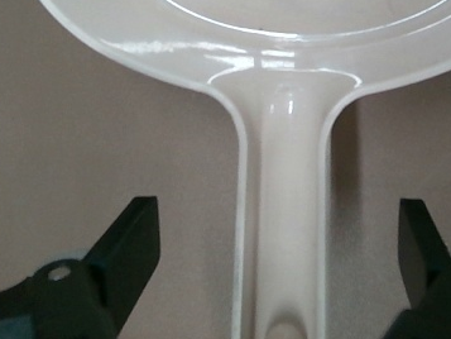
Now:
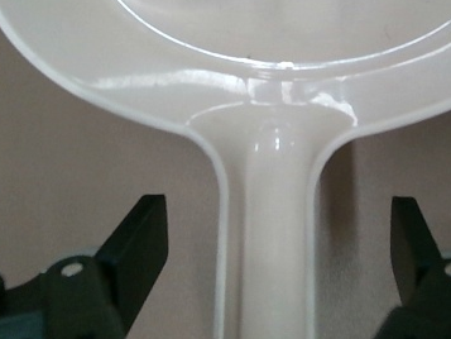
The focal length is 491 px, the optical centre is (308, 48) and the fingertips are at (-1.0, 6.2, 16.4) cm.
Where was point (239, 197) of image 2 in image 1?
[256, 152]
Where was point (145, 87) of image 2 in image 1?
[167, 52]
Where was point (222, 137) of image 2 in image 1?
[241, 95]
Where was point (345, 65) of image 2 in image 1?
[351, 36]
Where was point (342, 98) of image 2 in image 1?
[349, 63]
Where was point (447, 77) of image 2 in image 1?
[447, 45]
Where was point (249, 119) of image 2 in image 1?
[265, 82]
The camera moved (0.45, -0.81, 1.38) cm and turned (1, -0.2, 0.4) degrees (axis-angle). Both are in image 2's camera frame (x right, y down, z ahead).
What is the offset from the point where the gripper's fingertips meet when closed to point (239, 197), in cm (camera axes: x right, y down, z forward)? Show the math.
In image 1: (256, 152)
Lens distortion: small
Corrected for the turn = (256, 152) rotated by (-1, 0.2, -0.4) degrees = (258, 161)
Shift in y = 161 − 197 = -36 px
Pixels from centre = 161 − 48 = 113 px
Depth = (focal length × move down − pixels from centre × move ahead) ÷ shift = (491 × (-0.81) − 113 × 1.38) ÷ (-36) = (-397.71 − 155.94) ÷ (-36) = -553.65 ÷ (-36) = 15.4 cm
Right of the camera = (x − centre x) × depth ÷ focal length = (239 − 308) × 15.4 ÷ 491 = -2.2 cm
Down from the camera = (y − centre y) × depth ÷ focal length = (197 − 48) × 15.4 ÷ 491 = 4.7 cm
Offset = (right, down, depth) − fingertips = (-2.2, 4.7, 15.4) − (-1.0, 6.2, 16.4) = (-1.2, -1.5, -1.0) cm
If I closed now, would that point be between the fingertips? maybe
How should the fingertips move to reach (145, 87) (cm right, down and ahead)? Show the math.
In image 1: (167, 52)
Lens distortion: small
Corrected for the turn = (167, 52) rotated by (-1, 0.2, -0.4) degrees = (169, 62)
Shift in y = 62 − 87 = -25 px
Pixels from centre = 62 − 48 = 14 px
Depth = (focal length × move down − pixels from centre × move ahead) ÷ shift = (491 × (-0.81) − 14 × 1.38) ÷ (-25) = (-397.71 − 19.32) ÷ (-25) = -417.03 ÷ (-25) = 16.7 cm
Right of the camera = (x − centre x) × depth ÷ focal length = (145 − 308) × 16.7 ÷ 491 = -5.5 cm
Down from the camera = (y − centre y) × depth ÷ focal length = (87 − 48) × 16.7 ÷ 491 = 1.3 cm
Offset = (right, down, depth) − fingertips = (-5.5, 1.3, 16.7) − (-1.0, 6.2, 16.4) = (-4.5, -4.9, 0.3) cm
If I closed now, would that point be between the fingertips? no
